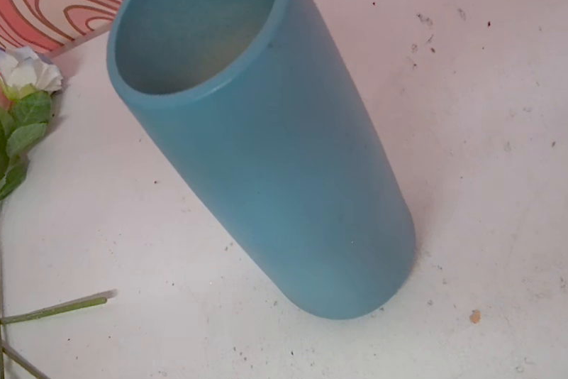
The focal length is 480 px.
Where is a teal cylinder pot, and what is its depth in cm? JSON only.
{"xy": [227, 70], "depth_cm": 14.5}
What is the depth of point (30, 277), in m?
0.481
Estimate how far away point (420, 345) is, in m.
0.301
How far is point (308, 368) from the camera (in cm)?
32.7
